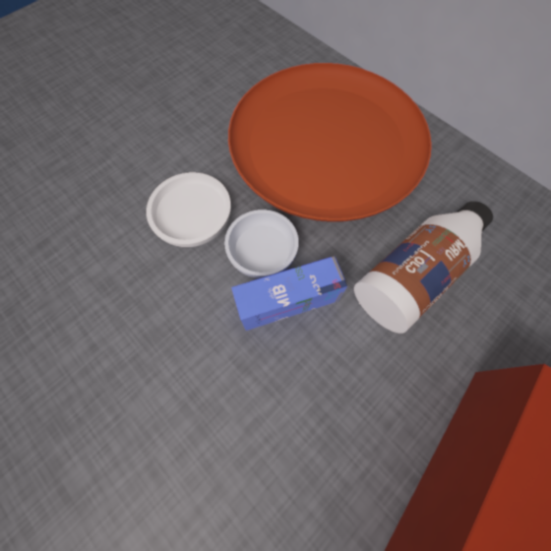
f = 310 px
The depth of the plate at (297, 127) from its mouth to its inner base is 17 mm.
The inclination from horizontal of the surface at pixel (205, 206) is 0 degrees.
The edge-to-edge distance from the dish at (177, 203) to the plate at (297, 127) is 21 mm.
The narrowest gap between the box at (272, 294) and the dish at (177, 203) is 70 mm.
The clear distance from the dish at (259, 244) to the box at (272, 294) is 9 mm.
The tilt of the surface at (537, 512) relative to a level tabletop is 0 degrees.
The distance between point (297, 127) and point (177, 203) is 170 mm.
